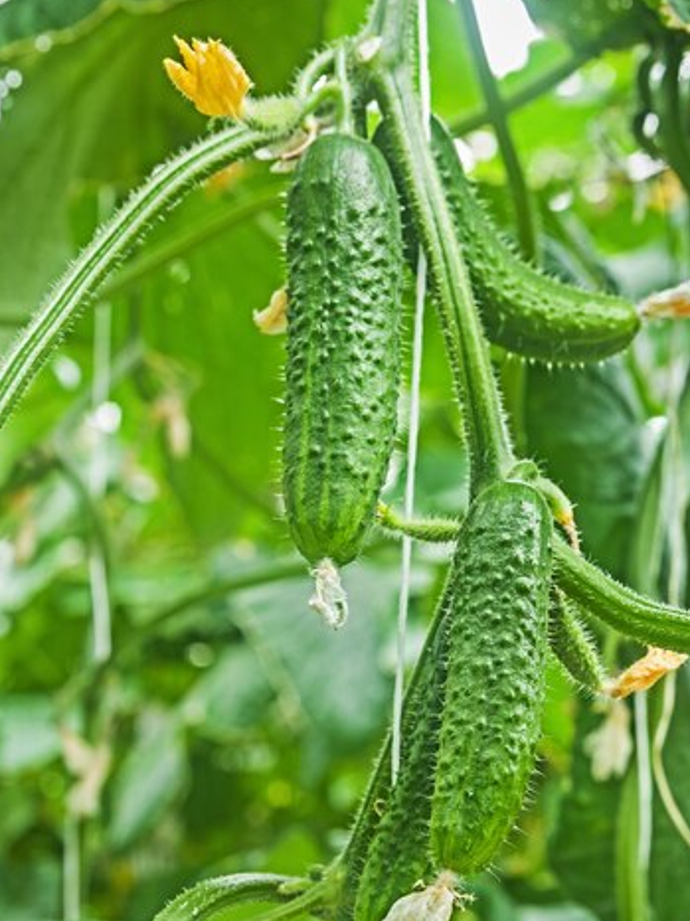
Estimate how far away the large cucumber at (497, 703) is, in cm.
61.6
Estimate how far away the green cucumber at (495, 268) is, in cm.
71.5
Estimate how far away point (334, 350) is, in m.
0.644
